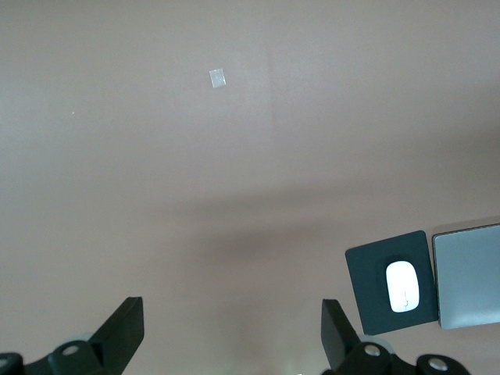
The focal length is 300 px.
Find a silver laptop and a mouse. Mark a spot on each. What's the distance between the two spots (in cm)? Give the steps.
Silver laptop: pixel (466, 254), depth ≈ 59.4 cm
Mouse: pixel (400, 273), depth ≈ 59.6 cm
Gap in the image plane ≈ 13.5 cm
Depth gap = 59.6 - 59.4 = 0.2 cm
Distance = √(gap in the image plane² + depth gap²) = √(13.5² + 0.2²) = 13.5 cm
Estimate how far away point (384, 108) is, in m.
0.55
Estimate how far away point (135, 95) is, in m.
0.56
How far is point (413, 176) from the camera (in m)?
0.57
